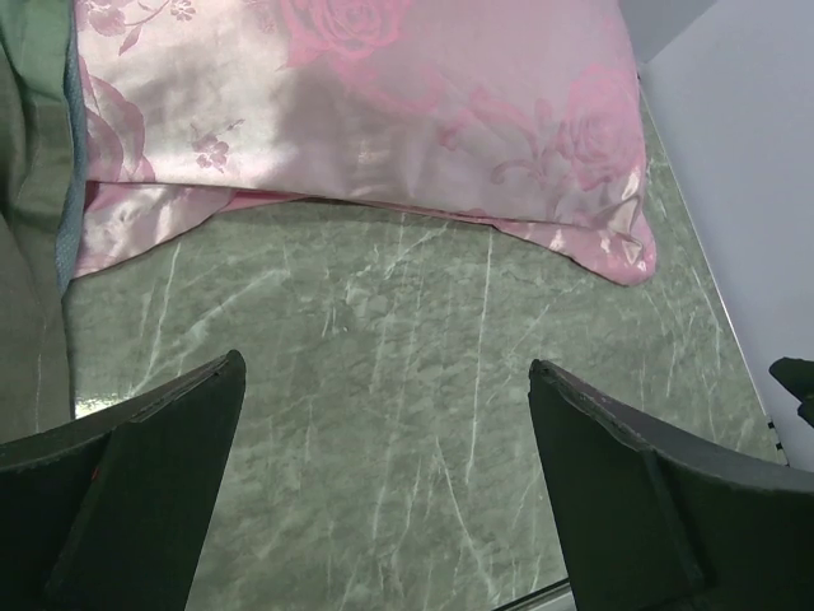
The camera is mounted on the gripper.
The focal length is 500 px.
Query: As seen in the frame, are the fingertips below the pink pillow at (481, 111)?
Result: Yes.
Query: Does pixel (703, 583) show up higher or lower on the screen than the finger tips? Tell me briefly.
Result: Pixel (703, 583) is lower in the frame.
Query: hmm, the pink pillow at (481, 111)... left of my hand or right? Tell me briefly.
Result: Right, judging by the image.
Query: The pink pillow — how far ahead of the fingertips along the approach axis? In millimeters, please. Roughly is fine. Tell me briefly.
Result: 325 millimetres or so.
